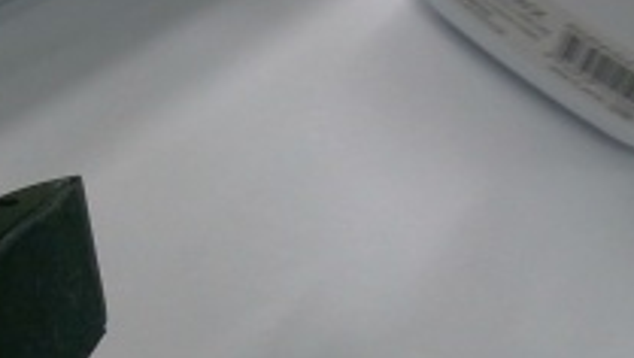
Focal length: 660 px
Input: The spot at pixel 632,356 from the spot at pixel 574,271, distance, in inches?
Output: 0.9
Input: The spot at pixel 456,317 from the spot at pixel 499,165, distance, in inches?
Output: 1.8
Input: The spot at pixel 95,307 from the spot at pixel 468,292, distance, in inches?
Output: 3.4
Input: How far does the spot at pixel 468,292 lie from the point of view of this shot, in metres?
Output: 0.150
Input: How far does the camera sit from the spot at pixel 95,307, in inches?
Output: 3.7
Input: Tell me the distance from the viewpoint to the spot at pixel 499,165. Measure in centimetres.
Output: 17.2
